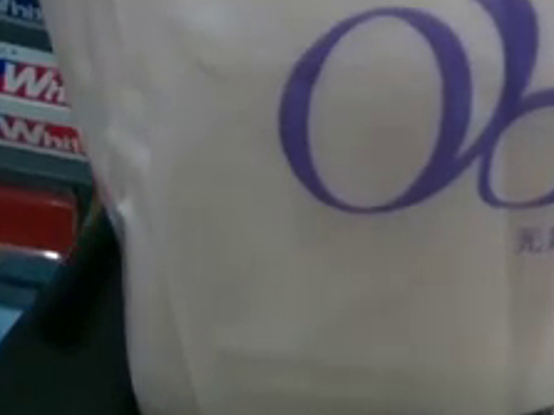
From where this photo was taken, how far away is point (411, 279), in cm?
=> 6.4 cm
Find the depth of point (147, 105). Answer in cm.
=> 6.5 cm
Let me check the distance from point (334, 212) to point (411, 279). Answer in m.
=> 0.008 m
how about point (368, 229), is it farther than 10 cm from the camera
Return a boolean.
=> false
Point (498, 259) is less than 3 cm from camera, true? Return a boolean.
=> false
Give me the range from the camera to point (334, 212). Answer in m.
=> 0.063 m
